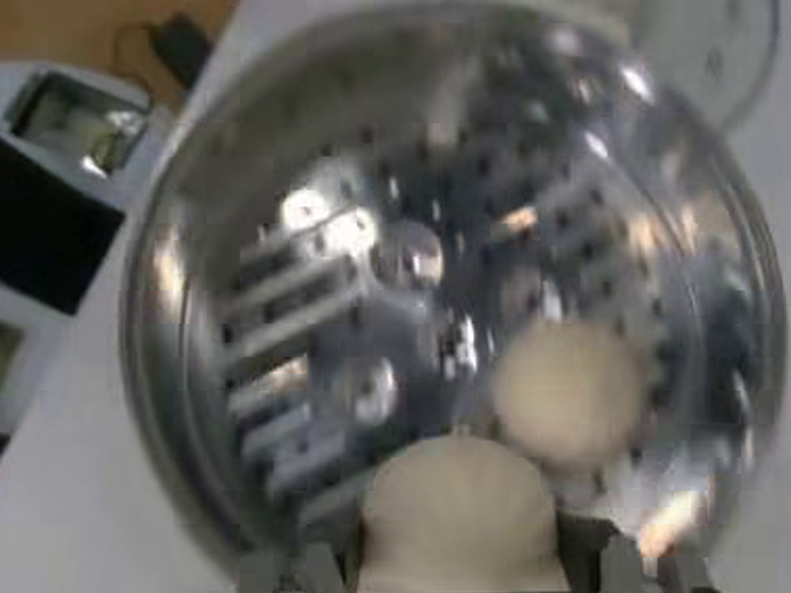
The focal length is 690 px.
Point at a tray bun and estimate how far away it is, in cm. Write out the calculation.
Pixel: (568, 389)
Opposite edges: (508, 351), (631, 434)
Span in the image = sqrt((631 - 508)^2 + (434 - 351)^2) = 148 px
Physical span: about 7.4 cm
Depth = focal length * physical span / span in the image = 690 * 7.4 / 148 = 34.5 cm
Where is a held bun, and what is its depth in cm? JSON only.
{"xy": [460, 512], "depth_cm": 22.7}
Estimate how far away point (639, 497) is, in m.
0.359
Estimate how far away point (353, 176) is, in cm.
37.9
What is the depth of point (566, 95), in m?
0.352
